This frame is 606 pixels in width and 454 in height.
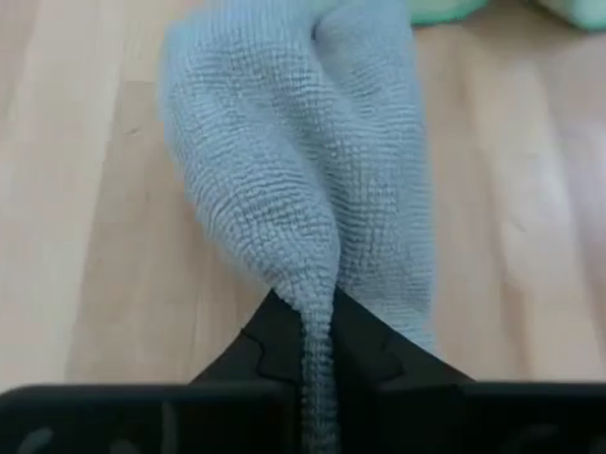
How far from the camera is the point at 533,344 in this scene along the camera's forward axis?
0.193 metres

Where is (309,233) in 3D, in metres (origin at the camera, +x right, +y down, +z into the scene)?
(0.001, 0.002, 0.103)

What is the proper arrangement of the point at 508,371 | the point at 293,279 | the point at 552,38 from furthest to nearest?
the point at 552,38
the point at 508,371
the point at 293,279

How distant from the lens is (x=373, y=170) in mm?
118

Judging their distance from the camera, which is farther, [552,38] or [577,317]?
[552,38]

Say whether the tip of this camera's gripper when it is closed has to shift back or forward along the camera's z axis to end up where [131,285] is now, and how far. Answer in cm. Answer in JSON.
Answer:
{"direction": "forward", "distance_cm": 5.2}

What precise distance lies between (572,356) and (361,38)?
170 mm

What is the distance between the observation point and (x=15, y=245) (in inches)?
6.16

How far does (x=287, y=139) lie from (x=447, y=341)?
0.122 meters

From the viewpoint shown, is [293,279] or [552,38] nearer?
[293,279]

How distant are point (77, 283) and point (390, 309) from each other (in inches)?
4.79

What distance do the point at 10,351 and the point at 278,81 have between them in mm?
139

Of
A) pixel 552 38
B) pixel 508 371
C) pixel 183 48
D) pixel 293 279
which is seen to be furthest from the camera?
pixel 552 38

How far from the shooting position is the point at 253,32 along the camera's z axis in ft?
0.385

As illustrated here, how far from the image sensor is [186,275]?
6.62 inches

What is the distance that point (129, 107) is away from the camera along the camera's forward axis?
0.188m

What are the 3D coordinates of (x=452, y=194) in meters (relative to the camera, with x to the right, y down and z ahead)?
(0.074, -0.016, 0.211)

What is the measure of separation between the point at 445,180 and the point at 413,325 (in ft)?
0.358

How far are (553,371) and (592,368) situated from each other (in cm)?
2.0

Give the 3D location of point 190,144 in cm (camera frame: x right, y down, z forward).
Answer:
(-3.1, -2.3, 11.1)

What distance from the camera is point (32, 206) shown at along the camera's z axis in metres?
0.163

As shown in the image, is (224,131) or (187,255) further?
(187,255)

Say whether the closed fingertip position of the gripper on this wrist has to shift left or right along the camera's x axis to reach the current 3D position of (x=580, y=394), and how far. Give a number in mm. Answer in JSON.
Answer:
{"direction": "right", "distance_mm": 23}

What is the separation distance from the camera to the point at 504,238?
209 millimetres

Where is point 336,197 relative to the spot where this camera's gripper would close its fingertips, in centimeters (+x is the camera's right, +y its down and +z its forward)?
(0.9, -2.9, 0.8)

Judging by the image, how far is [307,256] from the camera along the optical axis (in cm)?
9.9

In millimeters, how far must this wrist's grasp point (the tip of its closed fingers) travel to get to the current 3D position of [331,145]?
45
